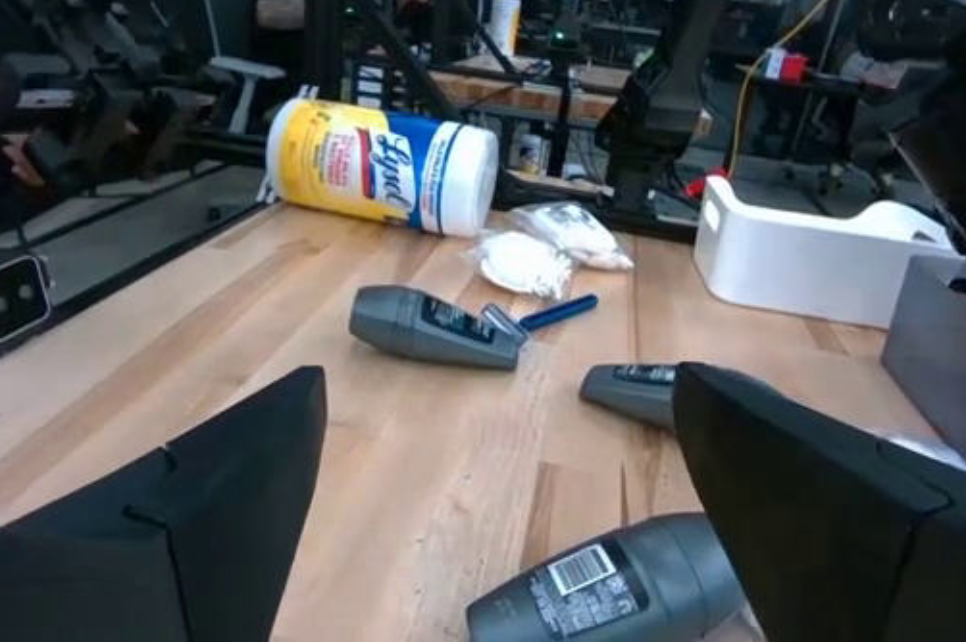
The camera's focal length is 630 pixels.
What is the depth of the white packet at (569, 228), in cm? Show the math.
Actual size ≈ 10.8 cm
Edge pixels: (529, 206), (632, 262)
Size in the image = √((632 − 529)² + (262 − 206)²) = 117 px
Depth = focal length × actual size / size in the image = 630 × 10.8 / 117 = 58.2 cm
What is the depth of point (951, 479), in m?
0.07
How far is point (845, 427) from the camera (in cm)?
7.9
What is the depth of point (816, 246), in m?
0.51
